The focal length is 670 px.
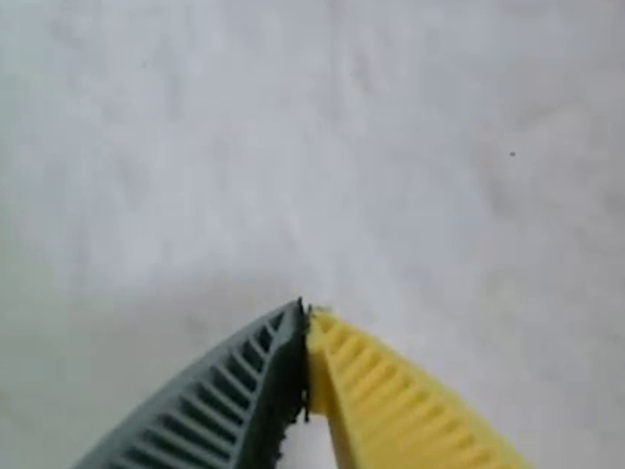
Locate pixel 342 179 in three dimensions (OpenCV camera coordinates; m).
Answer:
(0.007, -0.012, 0.148)

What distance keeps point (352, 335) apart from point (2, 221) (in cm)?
8.8

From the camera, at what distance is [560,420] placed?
136mm

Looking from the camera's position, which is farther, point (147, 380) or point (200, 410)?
point (147, 380)

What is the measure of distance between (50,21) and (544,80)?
0.377 ft

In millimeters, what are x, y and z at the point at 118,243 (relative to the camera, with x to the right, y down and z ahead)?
(-43, 2, 152)

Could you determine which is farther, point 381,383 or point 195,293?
point 195,293

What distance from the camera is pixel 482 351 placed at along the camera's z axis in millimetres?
140

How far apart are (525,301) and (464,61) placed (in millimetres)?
55

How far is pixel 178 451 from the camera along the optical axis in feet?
0.31

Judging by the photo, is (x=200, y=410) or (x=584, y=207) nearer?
(x=200, y=410)

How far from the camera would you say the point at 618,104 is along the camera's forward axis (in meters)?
0.14

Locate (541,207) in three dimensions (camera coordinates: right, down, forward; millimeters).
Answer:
(49, -6, 141)

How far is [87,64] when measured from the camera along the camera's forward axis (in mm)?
158

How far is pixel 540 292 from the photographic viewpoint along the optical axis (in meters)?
0.14

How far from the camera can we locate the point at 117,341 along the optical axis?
0.15 metres

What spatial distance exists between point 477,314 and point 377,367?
0.126 feet

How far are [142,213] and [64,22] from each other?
0.164 feet

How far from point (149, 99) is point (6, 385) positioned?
0.230ft

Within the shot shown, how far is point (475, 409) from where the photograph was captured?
139 millimetres

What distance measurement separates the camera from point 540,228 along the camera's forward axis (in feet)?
0.46
